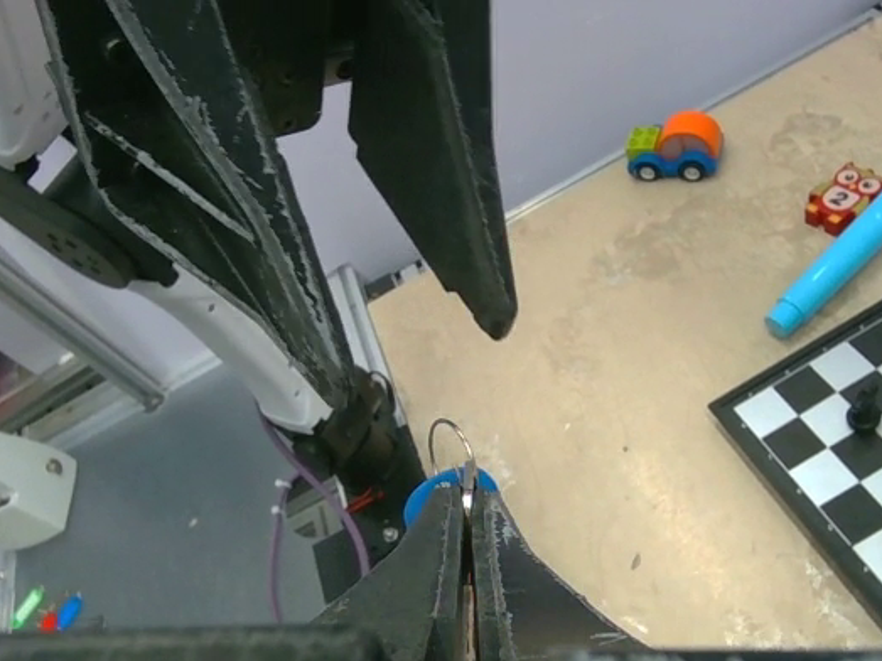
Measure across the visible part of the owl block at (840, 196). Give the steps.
True size ≈ 7.2 cm
Opposite edges: (813, 225), (867, 169)
Apparent size = sqrt((867 - 813)^2 + (225 - 169)^2) = 78 px
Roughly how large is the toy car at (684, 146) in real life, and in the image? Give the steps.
True size ≈ 9.5 cm
Opposite edges: (628, 146), (720, 146)
Apparent size = 720 - 628 = 92 px
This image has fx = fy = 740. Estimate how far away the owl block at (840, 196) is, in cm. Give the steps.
Depth = focal length * true size / apparent size = 740 * 7.2 / 78 = 68.3 cm
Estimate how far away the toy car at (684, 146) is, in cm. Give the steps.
Depth = focal length * true size / apparent size = 740 * 9.5 / 92 = 76.4 cm
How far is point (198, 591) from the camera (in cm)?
73.5
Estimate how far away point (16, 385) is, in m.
1.13
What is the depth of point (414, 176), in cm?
17.1
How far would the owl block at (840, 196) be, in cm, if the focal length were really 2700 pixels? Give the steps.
Depth = focal length * true size / apparent size = 2700 * 7.2 / 78 = 249.2 cm
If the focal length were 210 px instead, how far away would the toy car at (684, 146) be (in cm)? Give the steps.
Depth = focal length * true size / apparent size = 210 * 9.5 / 92 = 21.7 cm
